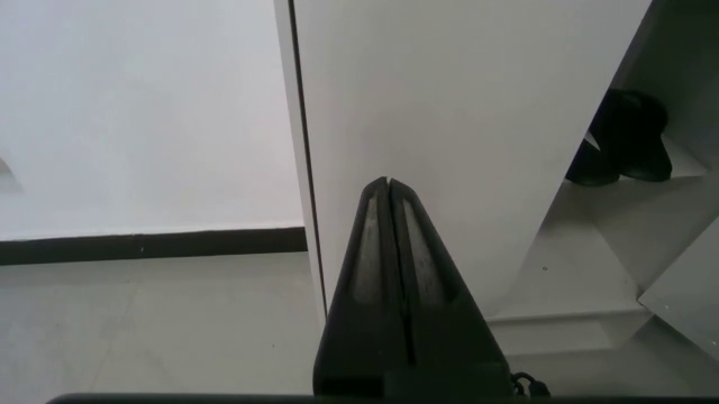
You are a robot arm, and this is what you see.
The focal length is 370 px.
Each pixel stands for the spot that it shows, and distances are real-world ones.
What's the spatial distance between the spot at [310, 229] and the spot at [76, 251]? Roughly is fine. -> 25 inches
What's the spatial distance between the black slippers at [624, 141] and the spot at [700, 55]? Roughly is fine. -> 5 inches
What's the spatial distance between the spot at [525, 241] and the spot at [297, 226]? Roughly is fine. -> 17 inches
What's the spatial distance between the spot at [28, 229] and the spot at [489, 148]? Roughly is fine. -> 32 inches
In this photo, does the spot at [700, 55] lie less than 40 inches from the point the shot was taken from? -> yes
For this image, determine the depth of the spot at [28, 229]. Roughly is fine. -> 27 inches
Depth estimate for the black slippers at [624, 141], please. Roughly is fine. -> 18 inches
From where this photo was taken, how far away is the spot at [76, 251]? Roughly is fine. -> 28 inches
